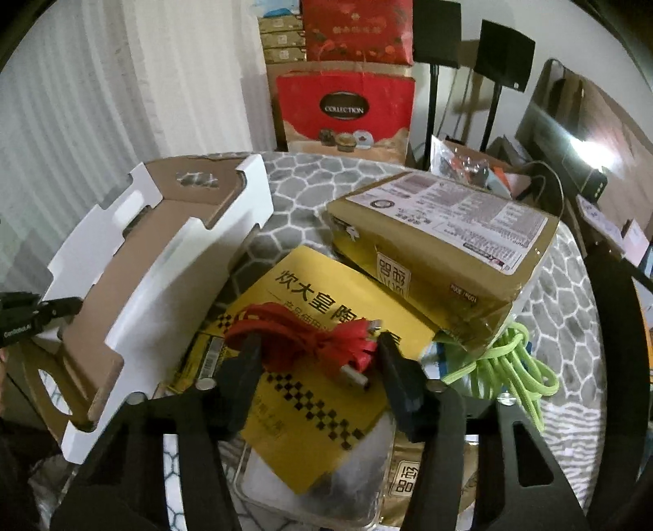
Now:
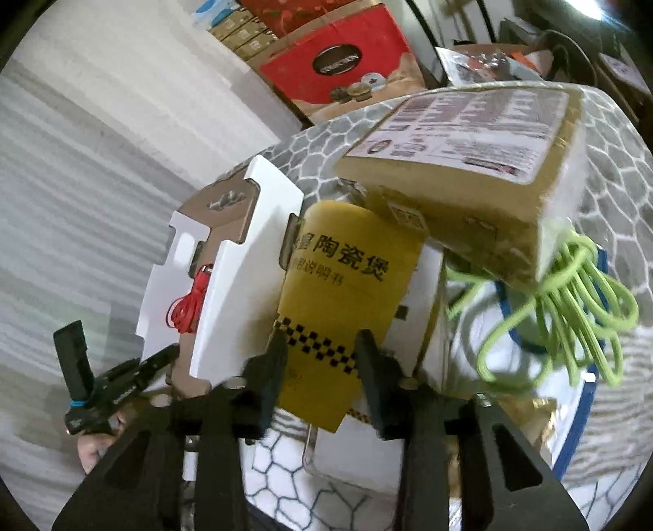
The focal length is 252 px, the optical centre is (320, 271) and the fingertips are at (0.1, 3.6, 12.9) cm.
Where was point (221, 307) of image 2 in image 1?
[167, 286]
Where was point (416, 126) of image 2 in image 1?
[418, 199]
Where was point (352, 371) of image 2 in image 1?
[302, 409]
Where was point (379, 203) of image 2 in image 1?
[365, 251]
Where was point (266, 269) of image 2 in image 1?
[217, 266]
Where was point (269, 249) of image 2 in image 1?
[228, 248]
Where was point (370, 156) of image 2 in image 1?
[373, 208]
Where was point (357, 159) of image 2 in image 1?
[359, 206]
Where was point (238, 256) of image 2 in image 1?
[202, 241]
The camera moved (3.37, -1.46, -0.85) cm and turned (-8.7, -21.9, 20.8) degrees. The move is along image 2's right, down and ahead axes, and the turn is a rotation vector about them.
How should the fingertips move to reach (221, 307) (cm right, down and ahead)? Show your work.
Same point in image 1: (167, 286)
Lens distortion: too large to triangulate
Estimated depth ≈ 14.6 cm
Right of the camera ≈ -6.1 cm
Down from the camera ≈ 2.2 cm
From the fingertips = (right, down, depth) − fingertips = (-6.1, 2.2, 14.6) − (0.1, 3.6, 12.9) = (-6.2, -1.4, 1.7) cm
Between the fingers? no
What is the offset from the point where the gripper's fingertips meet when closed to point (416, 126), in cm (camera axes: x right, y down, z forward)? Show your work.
Same point in image 1: (418, 199)
Lens distortion: too large to triangulate
Estimated depth ≈ 11.4 cm
Right of the camera ≈ 5.2 cm
Down from the camera ≈ -7.9 cm
From the fingertips = (right, down, depth) − fingertips = (5.2, -7.9, 11.4) − (0.1, 3.6, 12.9) = (5.1, -11.5, -1.5) cm
Between the fingers? no
